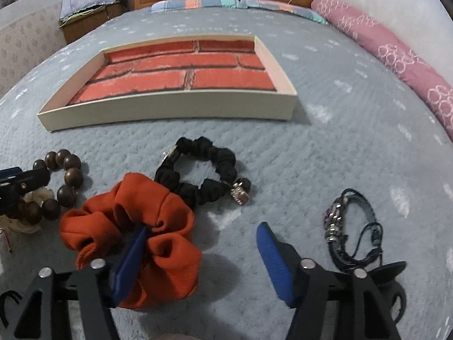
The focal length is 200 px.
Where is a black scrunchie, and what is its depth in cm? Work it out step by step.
Position in the image: (200, 149)
Edges: (172, 150), (228, 192)
Apparent size = √((228 − 172)² + (192 − 150)²) = 70 px
Actual size ≈ 5.5 cm
Distance from the camera = focal length × actual size ÷ apparent size = 200 × 5.5 ÷ 70 = 15.7 cm
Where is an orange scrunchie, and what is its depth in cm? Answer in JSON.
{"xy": [91, 230], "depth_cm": 9.4}
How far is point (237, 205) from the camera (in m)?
0.143
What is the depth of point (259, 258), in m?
0.119
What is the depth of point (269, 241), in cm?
9.6
